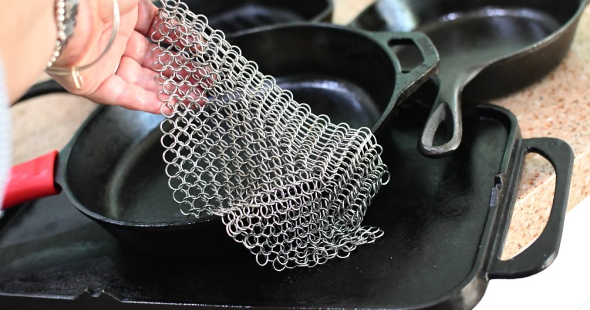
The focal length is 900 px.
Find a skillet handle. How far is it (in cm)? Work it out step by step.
Pixel: (555, 220)
Edge pixels: (521, 277), (564, 142)
Size in the image = sqrt((564 - 521)^2 + (277 - 142)^2) = 142 px
Physical size ≈ 9.5 cm
Depth = focal length * physical size / size in the image = 900 * 9.5 / 142 = 60.2 cm
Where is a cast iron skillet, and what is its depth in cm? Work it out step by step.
Pixel: (134, 146)
Edge pixels: (4, 201), (426, 40)
Size in the image = sqrt((426 - 4)^2 + (201 - 40)^2) = 452 px
Physical size ≈ 36.8 cm
Depth = focal length * physical size / size in the image = 900 * 36.8 / 452 = 73.3 cm
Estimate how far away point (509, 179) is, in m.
0.67
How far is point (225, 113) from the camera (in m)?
0.69
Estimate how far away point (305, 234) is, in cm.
63.7
